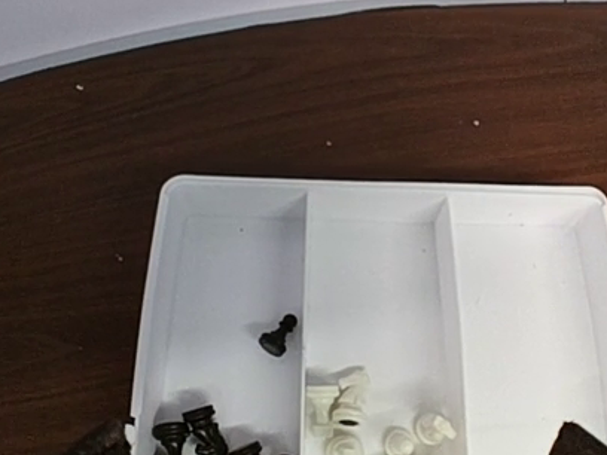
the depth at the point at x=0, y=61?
Approx. 39.2 centimetres
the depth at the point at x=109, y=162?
Approx. 33.3 centimetres
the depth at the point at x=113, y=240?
Approx. 30.7 centimetres
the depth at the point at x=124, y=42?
Approx. 39.4 centimetres
